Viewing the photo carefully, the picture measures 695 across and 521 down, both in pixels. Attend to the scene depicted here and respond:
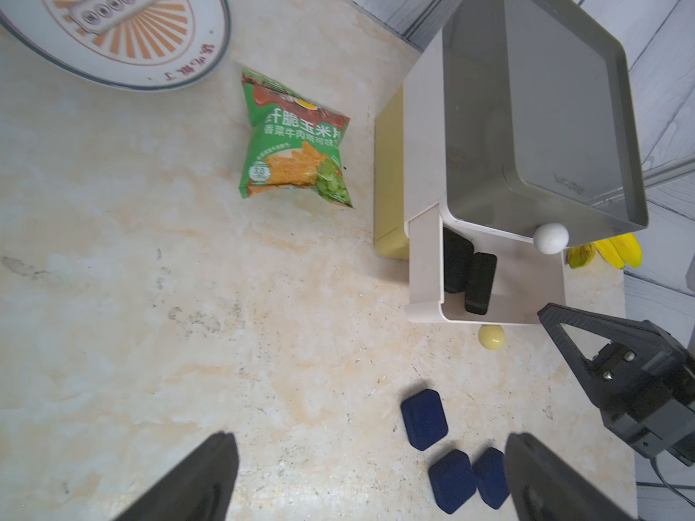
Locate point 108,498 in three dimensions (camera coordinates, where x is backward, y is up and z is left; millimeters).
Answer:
(-246, -188, 201)

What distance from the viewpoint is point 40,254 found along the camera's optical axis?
261mm

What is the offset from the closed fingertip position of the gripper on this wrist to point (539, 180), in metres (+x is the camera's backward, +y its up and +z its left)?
(-0.123, 0.112, -0.140)

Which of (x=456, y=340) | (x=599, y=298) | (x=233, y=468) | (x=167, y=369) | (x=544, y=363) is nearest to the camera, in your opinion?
(x=233, y=468)

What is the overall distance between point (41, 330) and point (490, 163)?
385 millimetres

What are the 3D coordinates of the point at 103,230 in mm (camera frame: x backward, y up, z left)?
(-281, 25, 223)

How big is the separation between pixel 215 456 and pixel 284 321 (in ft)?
0.82

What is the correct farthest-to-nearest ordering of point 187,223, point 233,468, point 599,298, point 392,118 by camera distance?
point 599,298 > point 392,118 > point 187,223 > point 233,468

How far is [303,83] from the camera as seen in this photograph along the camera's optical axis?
393 mm

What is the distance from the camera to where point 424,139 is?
0.31m

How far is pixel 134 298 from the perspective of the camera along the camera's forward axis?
0.918ft

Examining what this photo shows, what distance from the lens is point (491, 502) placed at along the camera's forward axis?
1.220 ft

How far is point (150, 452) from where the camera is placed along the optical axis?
262mm

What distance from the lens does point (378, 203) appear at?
0.39 meters

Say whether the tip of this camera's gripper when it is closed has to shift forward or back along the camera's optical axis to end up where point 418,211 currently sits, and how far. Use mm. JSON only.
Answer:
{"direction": "forward", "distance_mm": 208}

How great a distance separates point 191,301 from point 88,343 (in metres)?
0.08

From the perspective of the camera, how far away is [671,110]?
54.9 cm

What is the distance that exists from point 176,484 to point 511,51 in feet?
1.00

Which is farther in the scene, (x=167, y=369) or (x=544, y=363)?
(x=544, y=363)

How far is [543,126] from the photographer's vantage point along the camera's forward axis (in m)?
0.23

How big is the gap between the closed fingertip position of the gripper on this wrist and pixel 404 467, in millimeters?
330

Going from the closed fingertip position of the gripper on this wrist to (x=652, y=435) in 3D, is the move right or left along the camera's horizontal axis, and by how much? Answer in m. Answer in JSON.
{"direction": "right", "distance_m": 0.196}

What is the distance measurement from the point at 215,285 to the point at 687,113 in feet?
2.90

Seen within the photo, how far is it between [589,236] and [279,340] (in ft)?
1.14

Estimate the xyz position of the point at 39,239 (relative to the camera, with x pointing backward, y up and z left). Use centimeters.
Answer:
(-26.3, 1.6, 26.1)

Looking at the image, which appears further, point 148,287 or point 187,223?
point 187,223

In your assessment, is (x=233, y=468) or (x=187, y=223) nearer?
(x=233, y=468)
